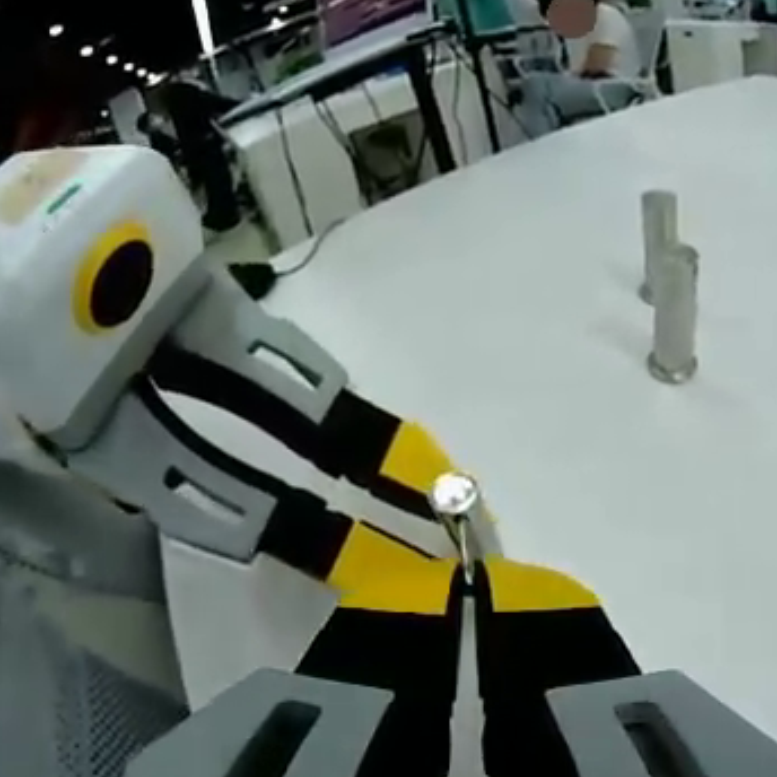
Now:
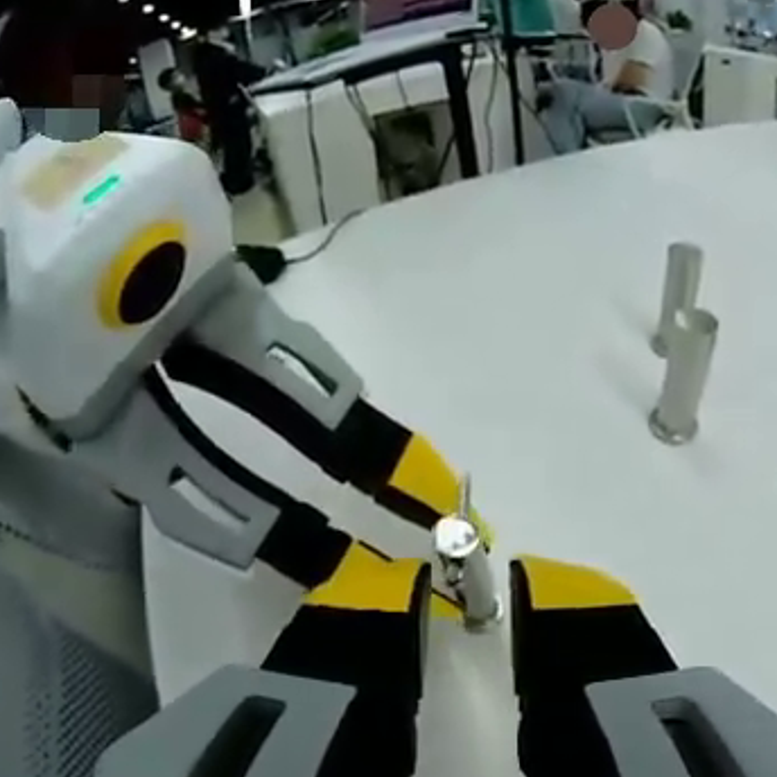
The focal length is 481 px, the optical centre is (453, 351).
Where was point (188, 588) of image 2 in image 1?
[213, 597]
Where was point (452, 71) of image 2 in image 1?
[418, 76]
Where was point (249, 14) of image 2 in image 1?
[213, 52]
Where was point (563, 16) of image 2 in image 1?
[521, 10]
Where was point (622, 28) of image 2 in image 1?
[581, 14]
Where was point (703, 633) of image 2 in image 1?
[731, 567]
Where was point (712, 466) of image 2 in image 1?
[713, 400]
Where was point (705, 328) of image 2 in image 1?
[687, 259]
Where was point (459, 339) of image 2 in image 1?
[451, 320]
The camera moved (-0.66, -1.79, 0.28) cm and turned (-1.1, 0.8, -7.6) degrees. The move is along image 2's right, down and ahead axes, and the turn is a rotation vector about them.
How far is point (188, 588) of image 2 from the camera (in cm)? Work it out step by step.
Same point in image 1: (213, 597)
Lens distortion: too large to triangulate
Depth by eye ≈ 18.0 cm
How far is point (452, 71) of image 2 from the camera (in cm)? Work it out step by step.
Same point in image 1: (418, 76)
Lens distortion: too large to triangulate
Depth by eye ≈ 71.8 cm
